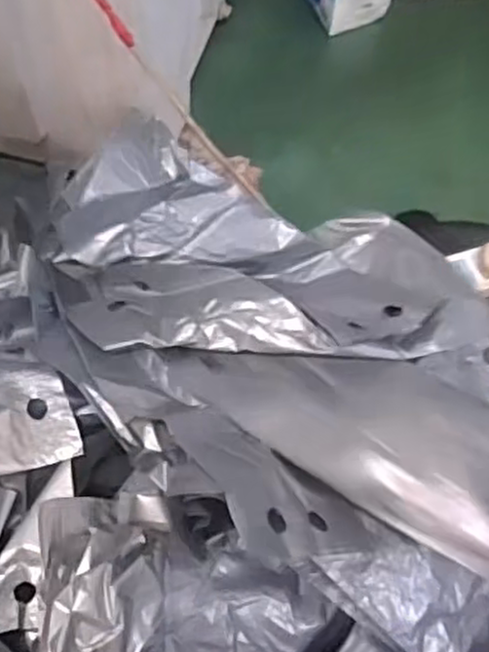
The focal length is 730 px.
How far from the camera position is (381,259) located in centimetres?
76.8

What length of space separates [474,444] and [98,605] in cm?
31.1

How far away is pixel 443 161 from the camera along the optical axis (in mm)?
993

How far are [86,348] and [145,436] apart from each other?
0.11 m

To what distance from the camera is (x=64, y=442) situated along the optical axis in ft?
2.02

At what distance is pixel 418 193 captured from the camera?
959mm

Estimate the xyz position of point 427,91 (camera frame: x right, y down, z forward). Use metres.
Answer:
(0.248, -0.320, 1.055)

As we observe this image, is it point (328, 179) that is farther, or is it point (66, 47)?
point (328, 179)

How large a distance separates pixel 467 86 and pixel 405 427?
0.64 meters

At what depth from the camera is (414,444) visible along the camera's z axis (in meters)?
0.58

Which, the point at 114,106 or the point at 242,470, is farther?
the point at 114,106

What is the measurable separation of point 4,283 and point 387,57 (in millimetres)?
651

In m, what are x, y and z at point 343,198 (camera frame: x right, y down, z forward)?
(0.122, -0.158, 0.943)

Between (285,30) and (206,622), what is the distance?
821mm

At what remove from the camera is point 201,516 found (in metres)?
0.51

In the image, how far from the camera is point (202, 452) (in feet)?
1.79

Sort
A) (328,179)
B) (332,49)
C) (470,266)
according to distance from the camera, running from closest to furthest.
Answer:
(470,266), (328,179), (332,49)

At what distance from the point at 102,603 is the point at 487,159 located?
30.18 inches

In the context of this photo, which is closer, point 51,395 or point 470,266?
point 51,395

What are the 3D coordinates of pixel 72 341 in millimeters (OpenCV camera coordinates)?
(-166, 15, 699)

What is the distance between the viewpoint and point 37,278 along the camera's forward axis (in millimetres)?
704

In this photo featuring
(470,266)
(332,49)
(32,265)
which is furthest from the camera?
(332,49)

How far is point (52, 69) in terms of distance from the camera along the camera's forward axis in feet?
2.49
